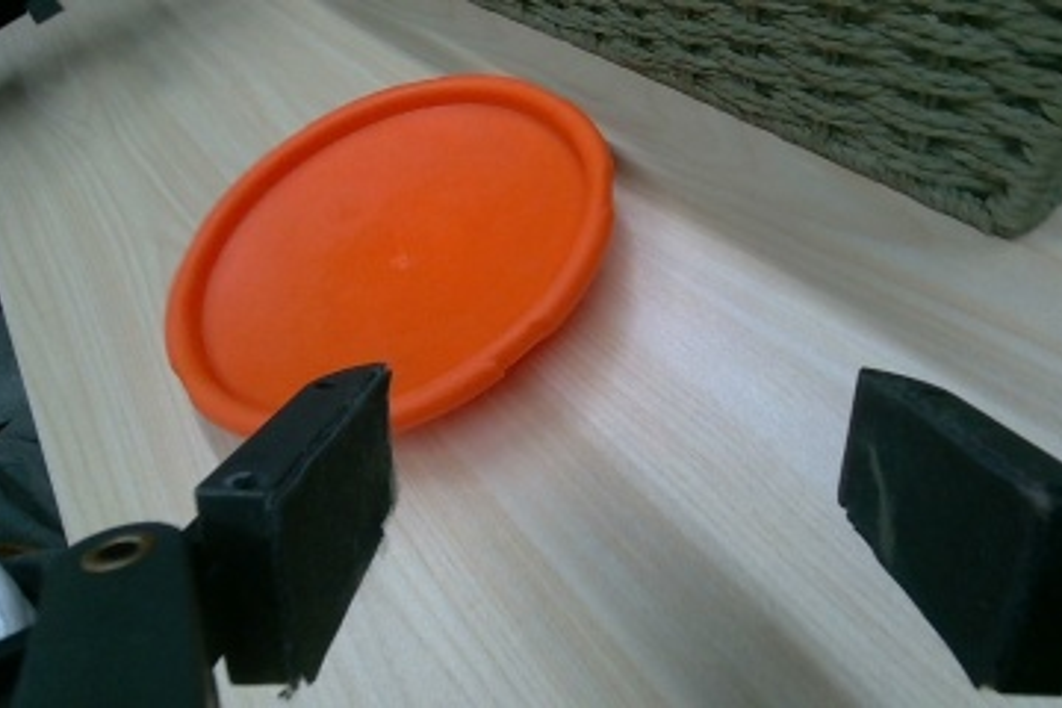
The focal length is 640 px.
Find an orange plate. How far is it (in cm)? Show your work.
Location: (399, 246)
Endpoints: (192, 394), (592, 128)
Span in the image = √((592 - 192)² + (394 - 128)²) = 480 px
Actual span ≈ 14.7 cm
Distance from the camera = focal length × actual span / span in the image = 640 × 14.7 / 480 = 19.6 cm
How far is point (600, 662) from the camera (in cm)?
13.9
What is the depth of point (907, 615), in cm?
12.8
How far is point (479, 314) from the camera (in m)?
0.193
